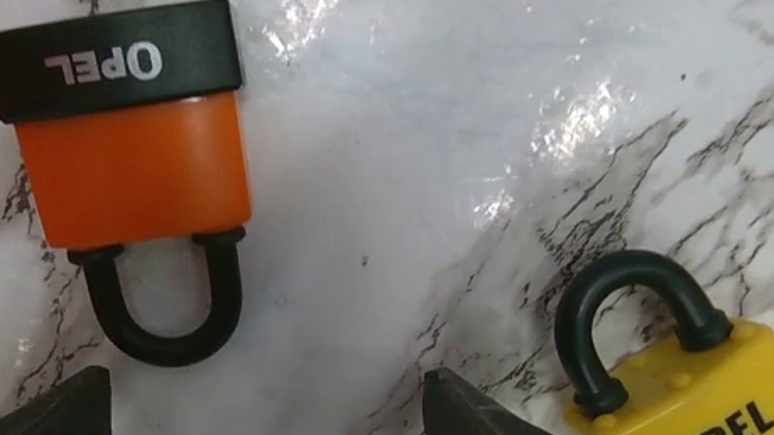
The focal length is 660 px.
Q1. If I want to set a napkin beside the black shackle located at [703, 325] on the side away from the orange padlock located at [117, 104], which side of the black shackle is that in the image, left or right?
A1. right

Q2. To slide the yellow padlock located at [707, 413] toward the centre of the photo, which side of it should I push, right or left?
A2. right

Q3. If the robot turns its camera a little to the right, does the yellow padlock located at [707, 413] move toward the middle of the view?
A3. yes

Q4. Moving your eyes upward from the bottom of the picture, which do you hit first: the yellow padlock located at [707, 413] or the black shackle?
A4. the yellow padlock

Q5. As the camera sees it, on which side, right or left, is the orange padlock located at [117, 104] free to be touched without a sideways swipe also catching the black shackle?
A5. left

